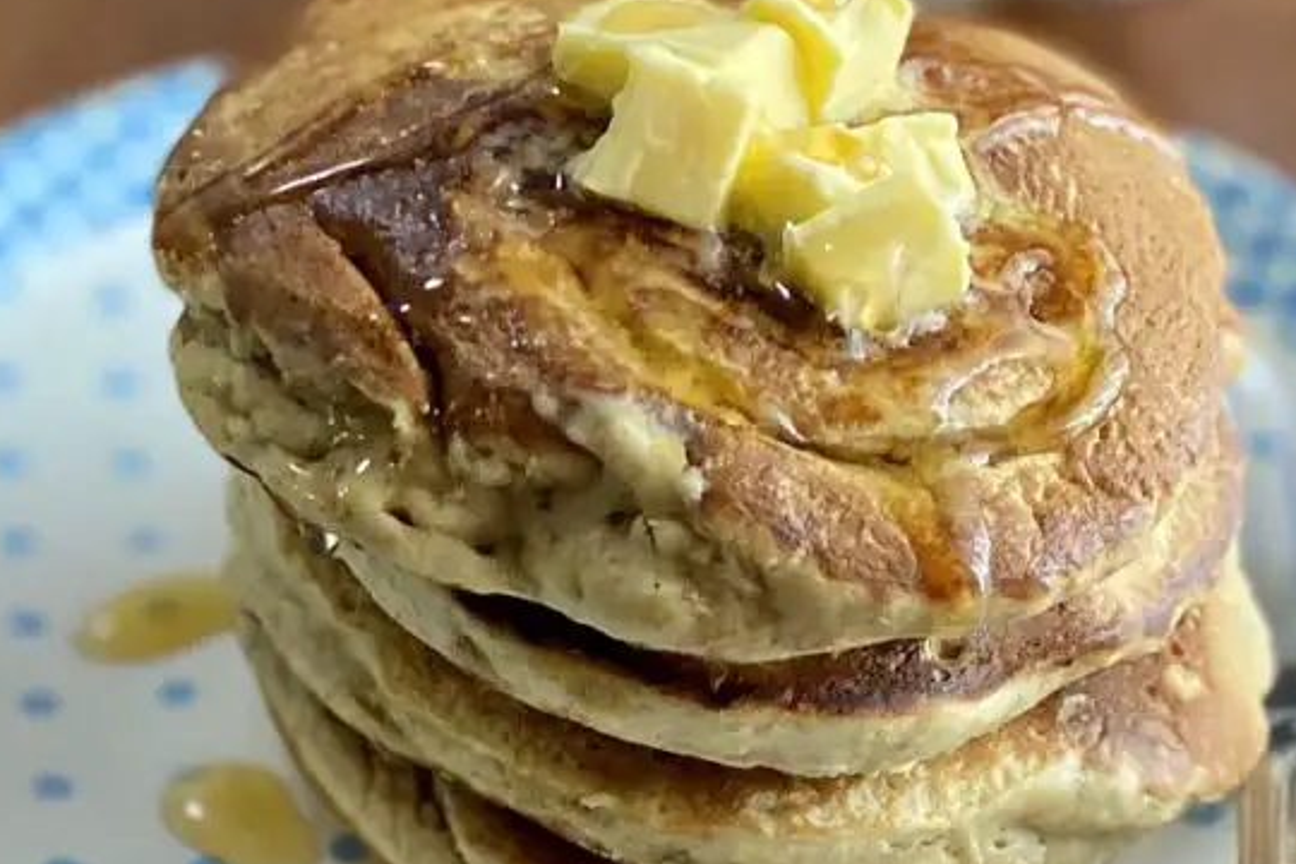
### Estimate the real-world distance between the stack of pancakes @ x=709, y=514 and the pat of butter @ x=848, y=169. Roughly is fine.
41 millimeters.

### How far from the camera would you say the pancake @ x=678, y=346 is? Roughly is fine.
379 millimeters.

